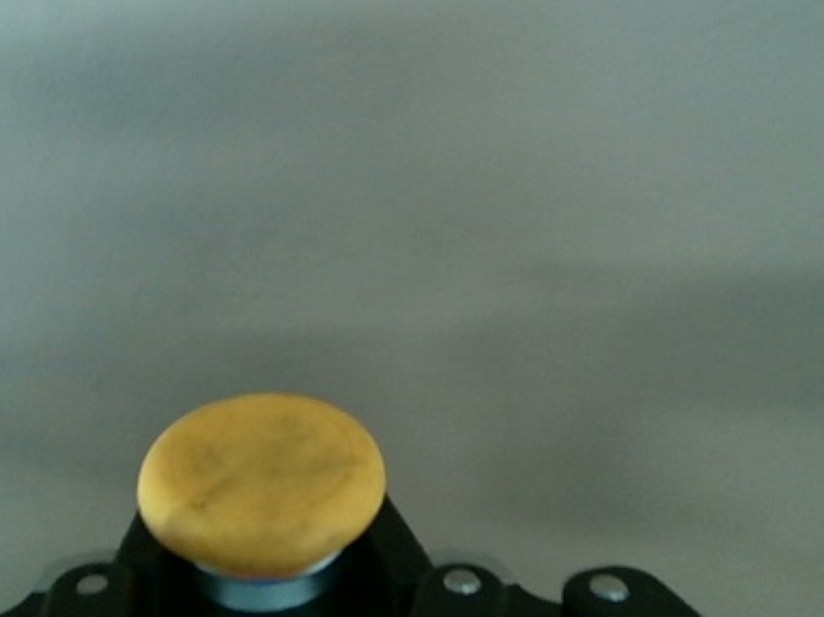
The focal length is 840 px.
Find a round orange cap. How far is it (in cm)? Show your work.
Location: (265, 486)
Opposite edges: (138, 486), (386, 486)
Apparent size = 386 - 138 = 248 px
Actual size ≈ 4.0 cm
Depth = focal length × actual size / apparent size = 840 × 4.0 / 248 = 13.5 cm
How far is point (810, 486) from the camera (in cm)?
21.9
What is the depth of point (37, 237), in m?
0.257
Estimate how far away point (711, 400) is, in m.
0.220
